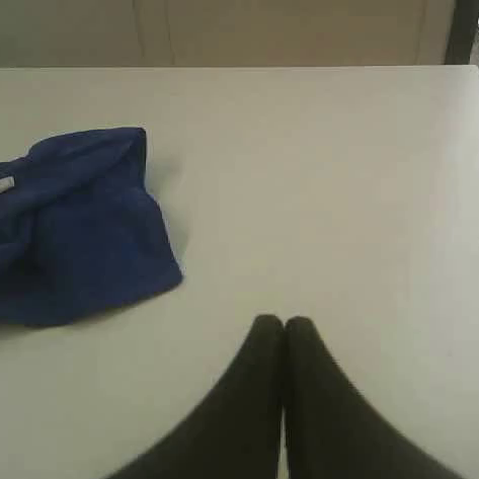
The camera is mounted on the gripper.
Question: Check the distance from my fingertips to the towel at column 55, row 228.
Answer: Estimated at 0.286m.

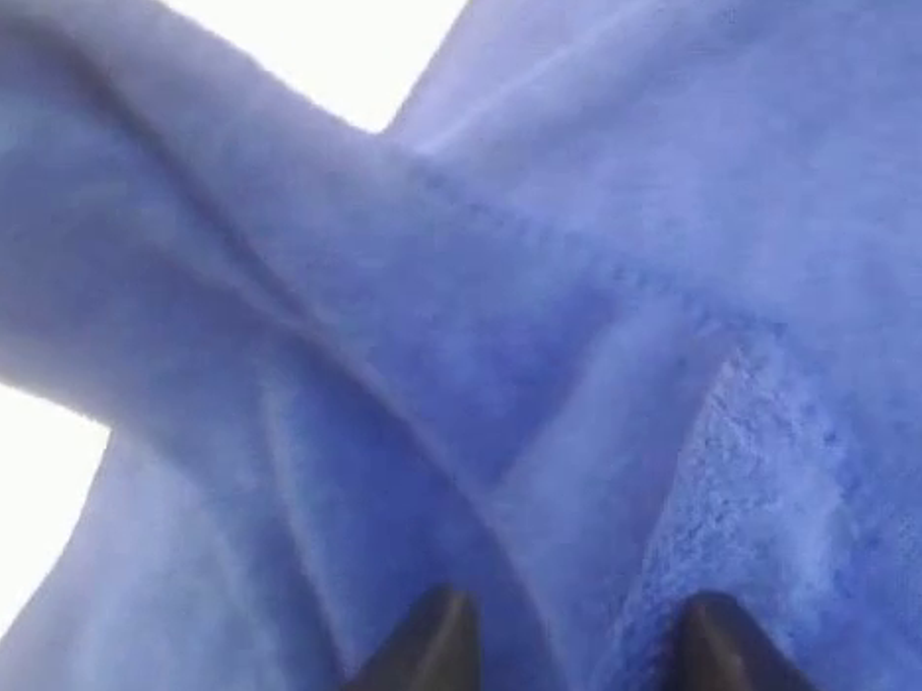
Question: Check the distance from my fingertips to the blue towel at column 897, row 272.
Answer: Estimated at 0.072m.

